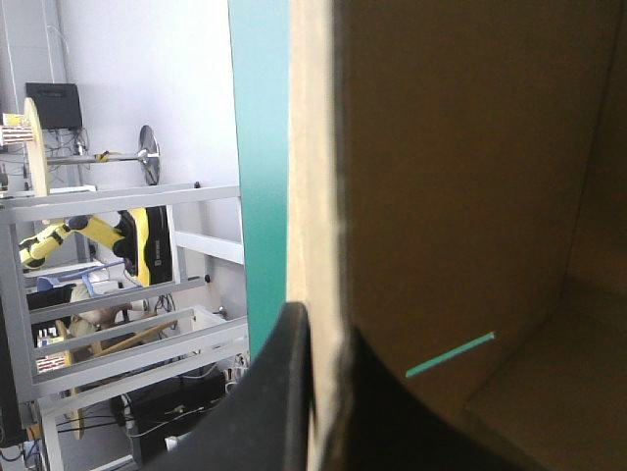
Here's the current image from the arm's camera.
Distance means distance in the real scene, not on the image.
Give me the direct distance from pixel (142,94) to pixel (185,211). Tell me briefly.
1.13 m
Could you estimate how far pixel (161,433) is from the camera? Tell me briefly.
Looks like 2.10 m.
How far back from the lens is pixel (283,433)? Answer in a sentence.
I'd say 0.07 m.
